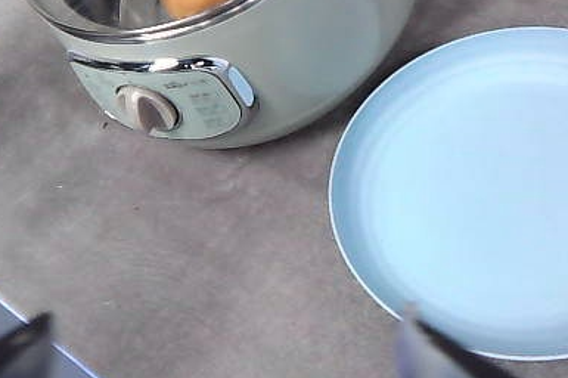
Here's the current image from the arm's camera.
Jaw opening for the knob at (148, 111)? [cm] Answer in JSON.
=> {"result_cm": 3.9}
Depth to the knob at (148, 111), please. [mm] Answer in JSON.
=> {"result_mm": 396}
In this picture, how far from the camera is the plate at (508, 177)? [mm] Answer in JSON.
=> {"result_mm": 384}
